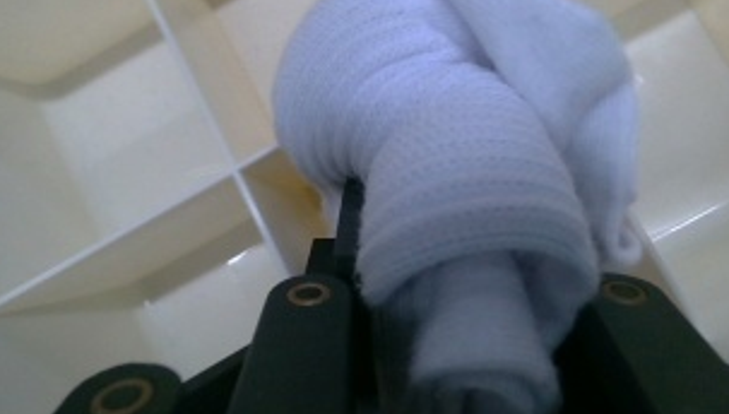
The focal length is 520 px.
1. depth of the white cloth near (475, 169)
6.1 centimetres
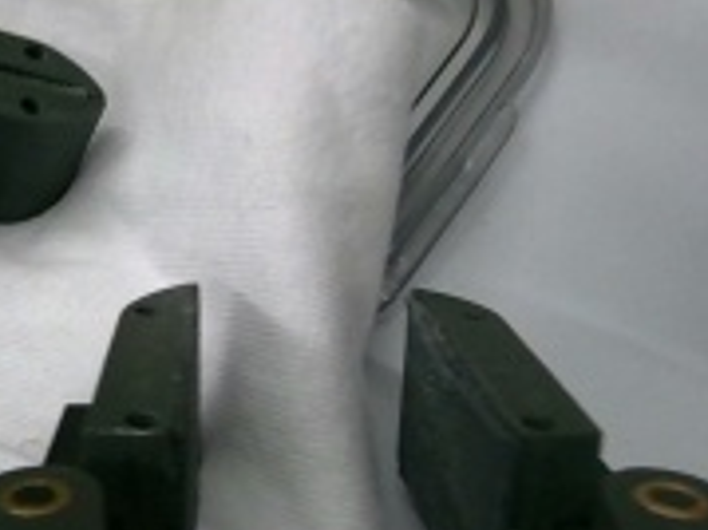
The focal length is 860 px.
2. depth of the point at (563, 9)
15.2 centimetres
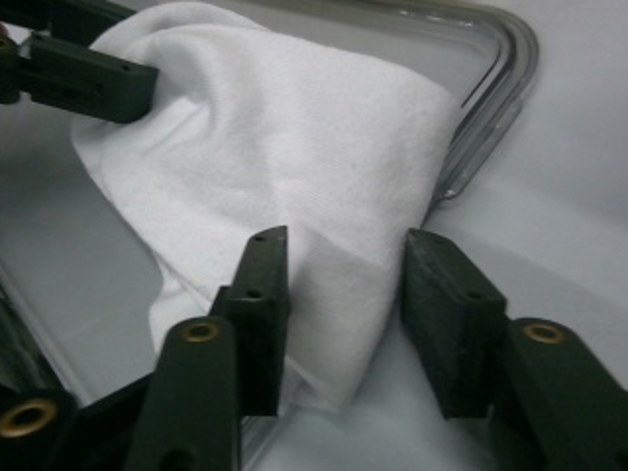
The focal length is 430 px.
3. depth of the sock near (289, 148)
11.5 centimetres
